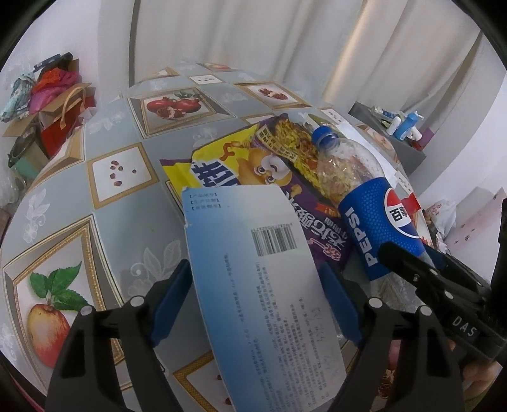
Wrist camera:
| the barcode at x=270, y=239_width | 17 mm. |
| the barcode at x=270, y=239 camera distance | 110 mm. |
